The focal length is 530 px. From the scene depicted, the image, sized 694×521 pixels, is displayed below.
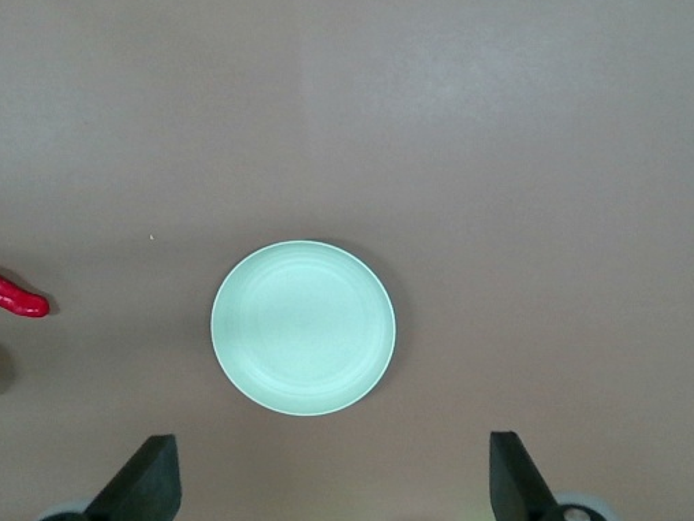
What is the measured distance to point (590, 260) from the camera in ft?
2.08

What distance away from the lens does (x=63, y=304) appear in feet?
2.24

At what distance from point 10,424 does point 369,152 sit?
0.60 metres

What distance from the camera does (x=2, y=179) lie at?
653 millimetres

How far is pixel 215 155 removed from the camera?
0.63m

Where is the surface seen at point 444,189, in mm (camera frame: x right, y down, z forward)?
(117, -85, 625)

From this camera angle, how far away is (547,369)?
0.67 m

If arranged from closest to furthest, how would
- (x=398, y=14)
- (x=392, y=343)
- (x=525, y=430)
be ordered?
(x=398, y=14) → (x=392, y=343) → (x=525, y=430)

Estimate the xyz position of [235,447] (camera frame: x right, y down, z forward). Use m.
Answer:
(-0.147, 0.249, 0.712)

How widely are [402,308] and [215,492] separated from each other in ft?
1.19

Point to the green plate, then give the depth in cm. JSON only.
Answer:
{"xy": [305, 327], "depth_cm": 66.2}

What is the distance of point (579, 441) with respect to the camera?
68.6 cm

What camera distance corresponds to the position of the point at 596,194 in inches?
24.25

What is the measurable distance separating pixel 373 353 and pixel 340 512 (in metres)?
0.24

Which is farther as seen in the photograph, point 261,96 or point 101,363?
point 101,363

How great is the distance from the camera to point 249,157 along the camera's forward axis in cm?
63.0

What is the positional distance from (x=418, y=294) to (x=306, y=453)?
26.2 cm

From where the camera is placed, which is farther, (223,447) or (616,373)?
(223,447)
